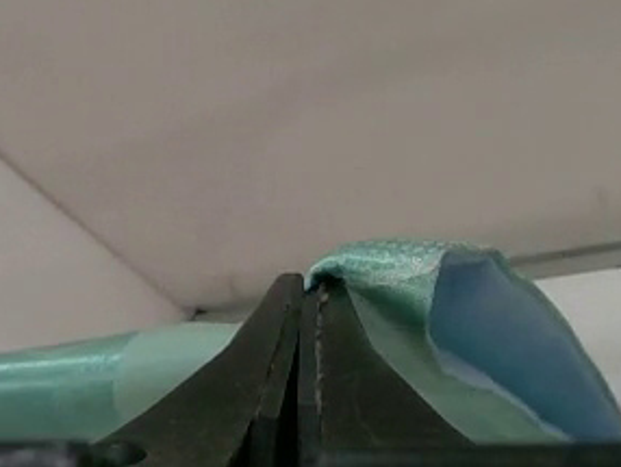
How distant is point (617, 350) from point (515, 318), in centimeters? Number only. 62.1
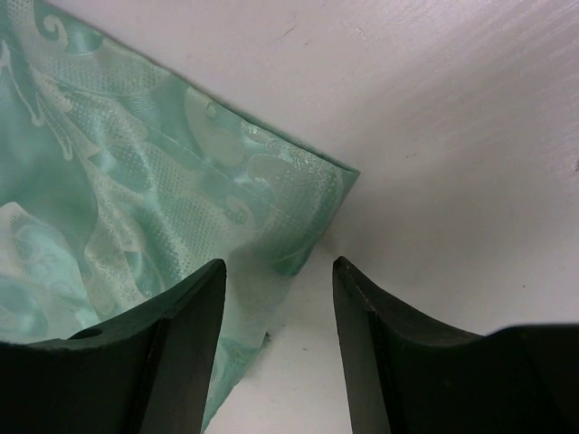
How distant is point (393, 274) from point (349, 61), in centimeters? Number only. 8.0
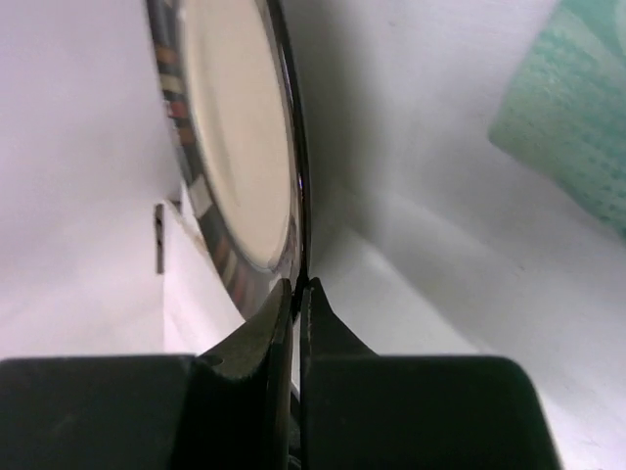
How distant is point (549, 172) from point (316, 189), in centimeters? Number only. 10.7
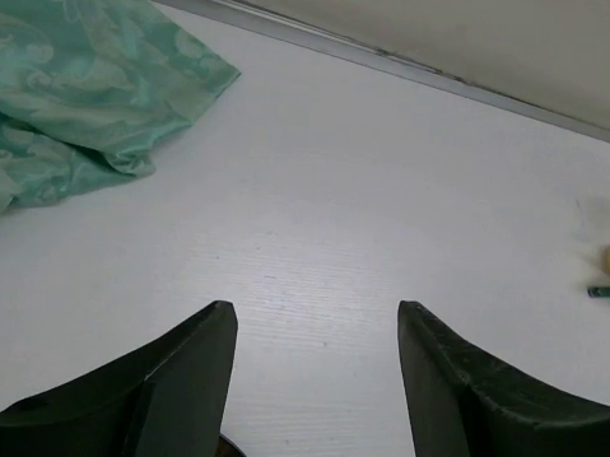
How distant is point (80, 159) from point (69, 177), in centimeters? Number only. 1.7
